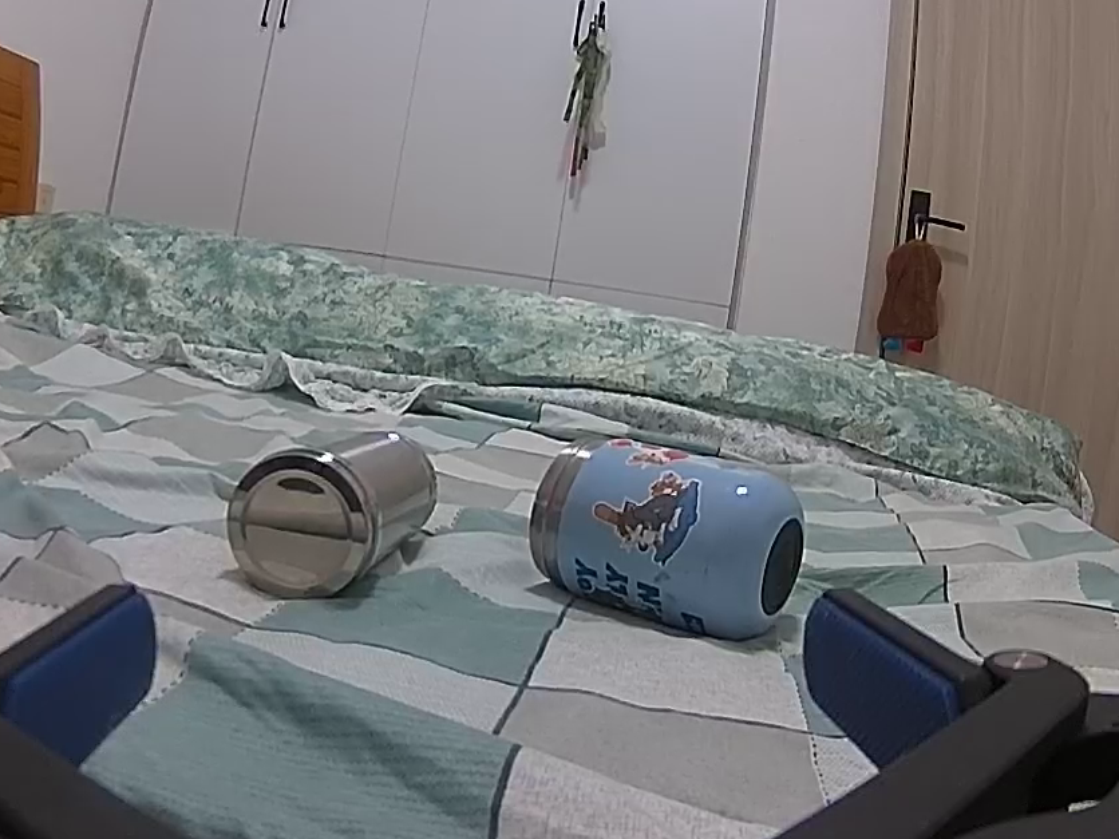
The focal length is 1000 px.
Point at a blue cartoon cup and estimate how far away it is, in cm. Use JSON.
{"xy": [668, 542], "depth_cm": 43.2}
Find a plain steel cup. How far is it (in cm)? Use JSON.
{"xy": [332, 513], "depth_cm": 39.9}
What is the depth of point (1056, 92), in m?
2.085
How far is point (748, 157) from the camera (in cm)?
226.8
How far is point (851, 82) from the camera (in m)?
2.210
